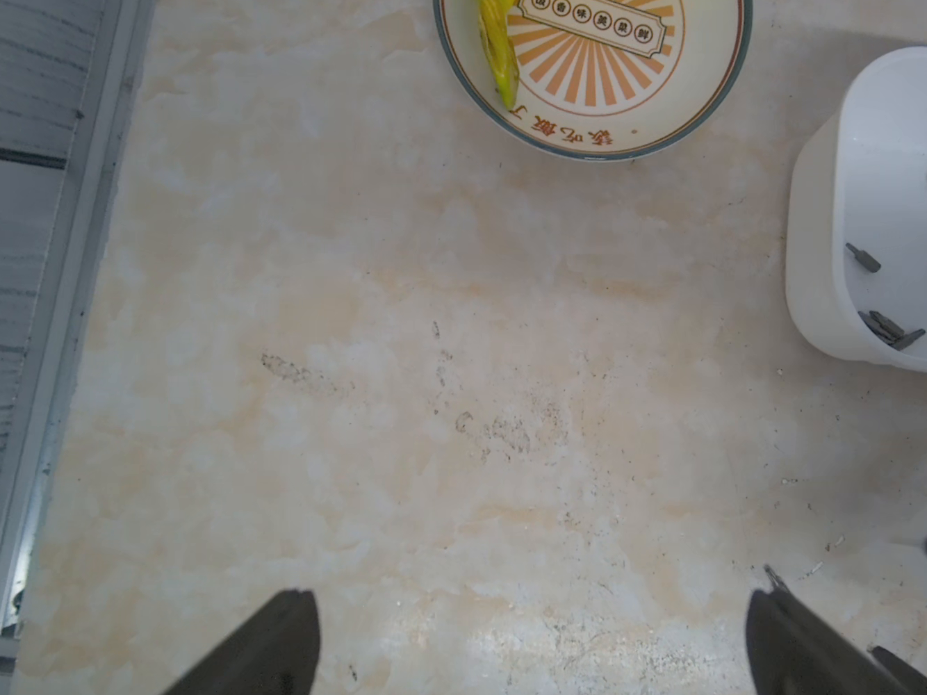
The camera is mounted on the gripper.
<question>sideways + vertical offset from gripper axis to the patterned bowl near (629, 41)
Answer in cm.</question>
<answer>7.8cm to the right / 10.7cm up.</answer>
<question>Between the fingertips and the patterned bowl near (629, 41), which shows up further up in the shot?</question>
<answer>The patterned bowl near (629, 41).</answer>
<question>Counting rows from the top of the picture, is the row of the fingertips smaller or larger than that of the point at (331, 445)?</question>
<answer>Larger.</answer>
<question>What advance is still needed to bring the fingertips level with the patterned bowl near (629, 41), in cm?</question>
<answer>28.8cm.</answer>
